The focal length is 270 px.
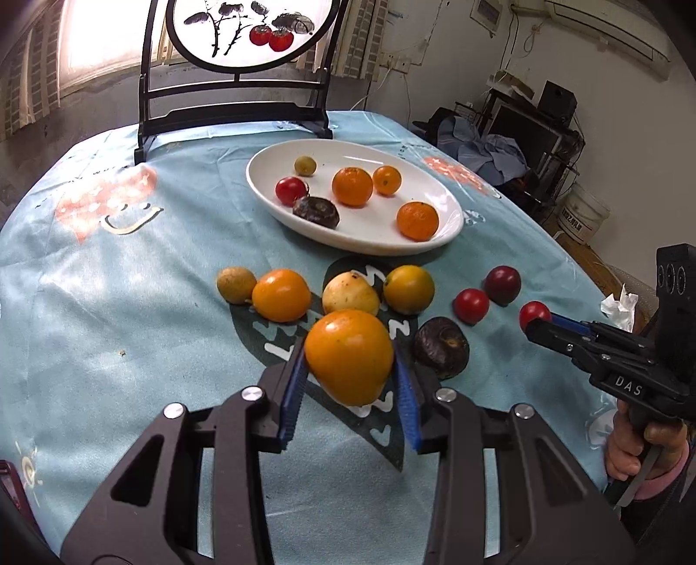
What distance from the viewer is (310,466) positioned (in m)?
0.115

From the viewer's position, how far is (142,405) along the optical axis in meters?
0.109

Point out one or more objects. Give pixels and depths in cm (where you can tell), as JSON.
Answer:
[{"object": "glossy orange persimmon", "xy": [348, 361], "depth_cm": 10.3}, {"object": "red tomato", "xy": [534, 312], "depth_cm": 16.4}, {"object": "blue tablecloth", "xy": [109, 313]}, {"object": "white oval dish", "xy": [448, 226]}]

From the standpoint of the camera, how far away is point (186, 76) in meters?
0.649

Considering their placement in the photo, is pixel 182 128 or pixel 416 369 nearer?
pixel 416 369

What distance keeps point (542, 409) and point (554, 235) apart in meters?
1.194

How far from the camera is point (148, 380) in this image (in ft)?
0.398

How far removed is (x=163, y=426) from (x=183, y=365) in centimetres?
9.5

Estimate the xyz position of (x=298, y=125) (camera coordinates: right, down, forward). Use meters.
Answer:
(-0.110, -0.332, 0.520)

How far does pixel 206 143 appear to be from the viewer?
0.359 meters

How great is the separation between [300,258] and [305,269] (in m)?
0.012

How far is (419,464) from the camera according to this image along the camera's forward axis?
0.410 feet

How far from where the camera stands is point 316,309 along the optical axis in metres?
0.194

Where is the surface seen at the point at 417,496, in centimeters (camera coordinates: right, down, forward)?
(4.0, 12.7, 11.0)

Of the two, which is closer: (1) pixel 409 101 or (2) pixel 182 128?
(2) pixel 182 128

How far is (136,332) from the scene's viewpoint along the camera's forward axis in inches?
5.45

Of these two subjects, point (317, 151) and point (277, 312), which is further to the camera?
point (317, 151)

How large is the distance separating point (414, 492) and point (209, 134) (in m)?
0.562
